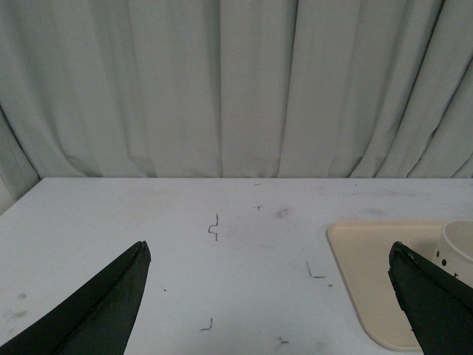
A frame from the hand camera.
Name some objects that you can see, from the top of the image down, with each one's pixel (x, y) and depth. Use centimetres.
- gray curtain: [191, 88], 51.0 cm
- white cup: [453, 252], 33.6 cm

